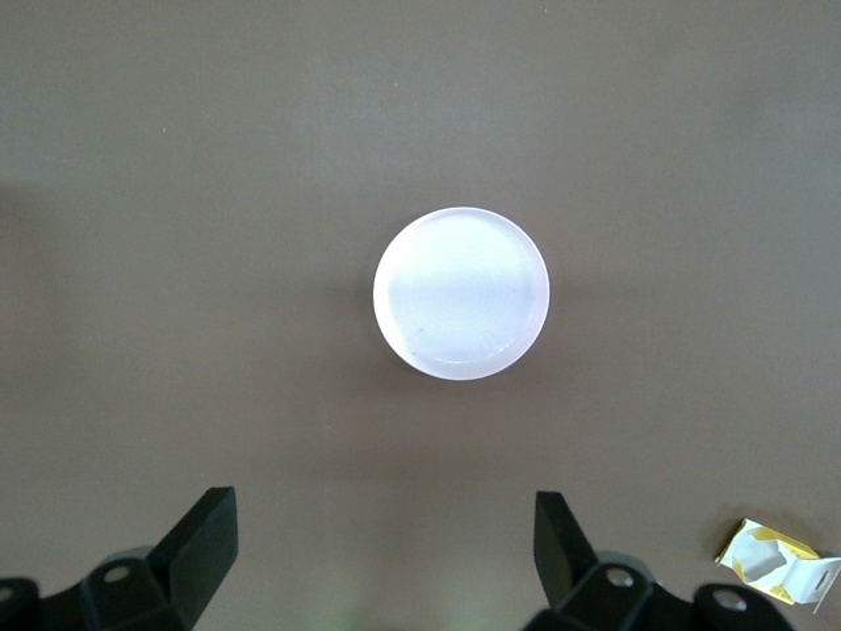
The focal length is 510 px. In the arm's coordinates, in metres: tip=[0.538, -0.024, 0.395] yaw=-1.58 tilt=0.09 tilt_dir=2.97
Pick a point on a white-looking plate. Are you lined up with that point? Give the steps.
White-looking plate: pixel (463, 279)
Going straight down, the gripper lands at: (415, 298)
Offset right in the image: about 0.052 m
Offset up in the image: about 0.020 m
Image right, in the arm's axes = (cos(yaw), sin(yaw)) = (cos(-1.58), sin(-1.58)) = (-0.009, -1.000)
Image up, in the arm's axes = (-sin(yaw), cos(yaw)) = (1.000, -0.009)
Move = offset right * image right + offset up * image up = 0.052 * (-0.009, -1.000) + 0.020 * (1.000, -0.009) = (0.020, -0.052) m
Goal = tip + move = (0.538, -0.024) + (0.020, -0.052) = (0.558, -0.076) m
Distance to move = sqrt(0.020^2 + (-0.052)^2) = 0.056 m
Lined up (within 0.02 m)? 0.056 >= 0.02, so no
